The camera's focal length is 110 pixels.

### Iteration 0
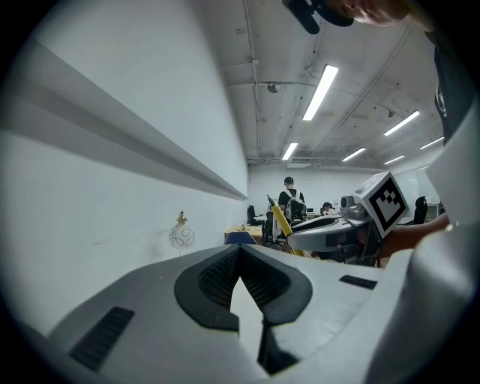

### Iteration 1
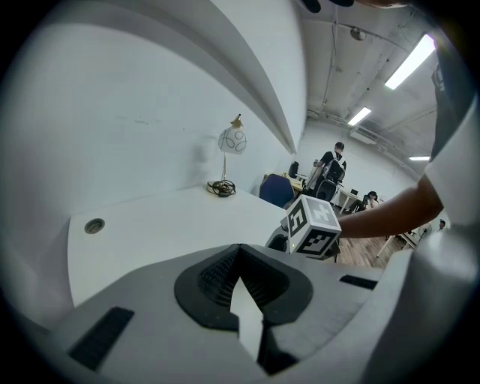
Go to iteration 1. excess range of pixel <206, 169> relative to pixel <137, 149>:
36.4 centimeters.
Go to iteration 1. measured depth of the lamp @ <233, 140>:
46.5 centimeters.
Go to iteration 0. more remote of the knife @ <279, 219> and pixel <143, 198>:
Pixel <143, 198>.
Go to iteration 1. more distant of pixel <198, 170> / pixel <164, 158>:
Pixel <198, 170>.
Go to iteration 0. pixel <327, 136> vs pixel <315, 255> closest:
Pixel <315, 255>.
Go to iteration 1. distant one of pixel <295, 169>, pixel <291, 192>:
Pixel <295, 169>.
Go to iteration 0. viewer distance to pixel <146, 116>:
29.2 centimeters.
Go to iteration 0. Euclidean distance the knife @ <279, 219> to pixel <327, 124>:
410.6 centimeters.
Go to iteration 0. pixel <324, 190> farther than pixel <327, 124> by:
199.4 centimeters.
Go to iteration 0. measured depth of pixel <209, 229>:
123.5 centimeters.
